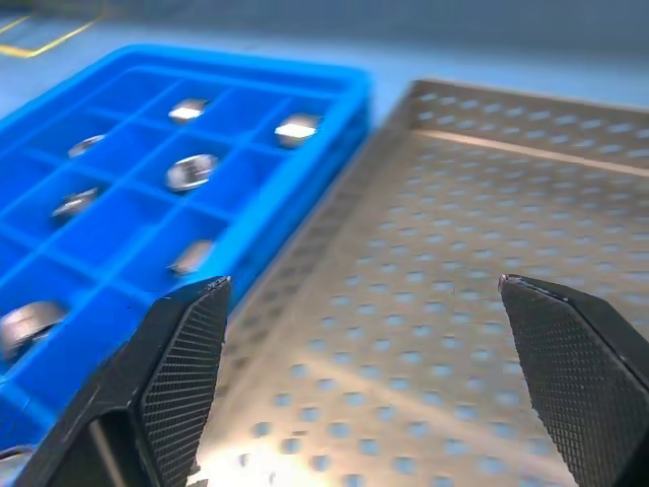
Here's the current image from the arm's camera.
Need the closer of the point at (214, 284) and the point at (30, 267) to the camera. the point at (214, 284)
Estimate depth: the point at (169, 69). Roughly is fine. 350 millimeters
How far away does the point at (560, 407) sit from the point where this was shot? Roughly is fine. 77 millimeters
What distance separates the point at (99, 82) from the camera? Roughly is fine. 340 millimeters
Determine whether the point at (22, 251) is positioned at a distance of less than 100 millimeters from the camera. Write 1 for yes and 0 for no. 0
